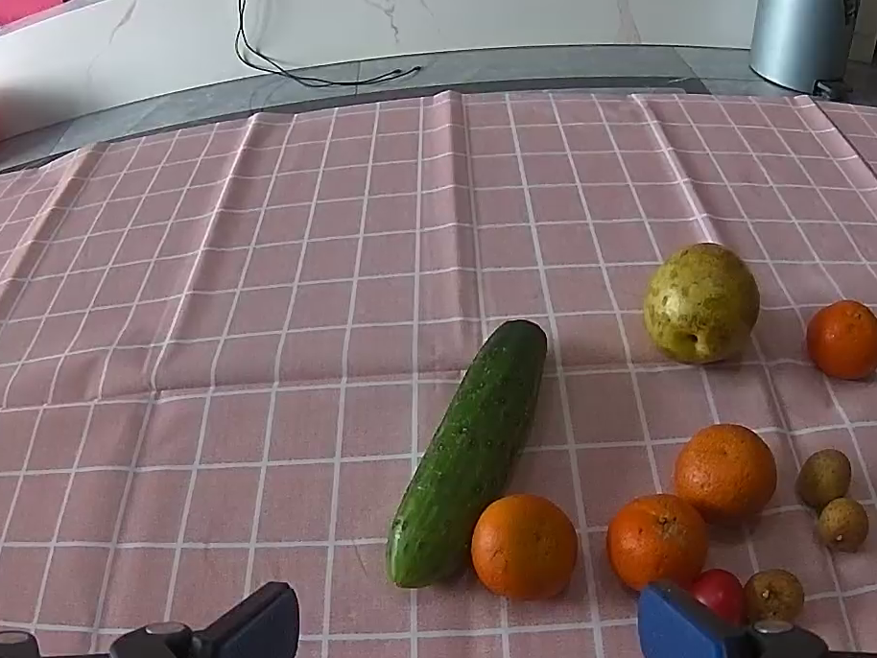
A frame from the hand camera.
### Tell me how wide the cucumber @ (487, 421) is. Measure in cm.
3.8 cm

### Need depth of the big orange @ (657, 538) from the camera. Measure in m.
0.282 m

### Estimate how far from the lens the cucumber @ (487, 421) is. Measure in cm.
32.5 cm

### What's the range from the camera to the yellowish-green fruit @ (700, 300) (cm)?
34.1 cm

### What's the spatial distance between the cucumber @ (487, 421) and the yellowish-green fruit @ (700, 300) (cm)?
12.4 cm

